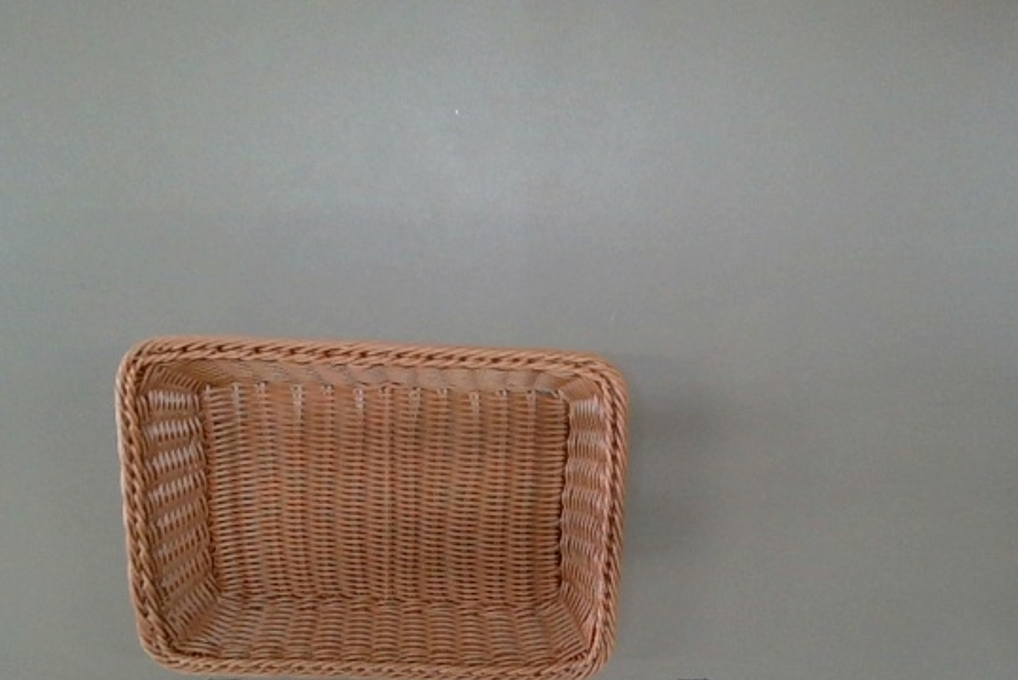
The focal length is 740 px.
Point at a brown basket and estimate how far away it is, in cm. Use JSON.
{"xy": [347, 510], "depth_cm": 56.3}
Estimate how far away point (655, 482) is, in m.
0.57
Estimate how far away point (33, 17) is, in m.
0.49
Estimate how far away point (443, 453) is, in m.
0.56
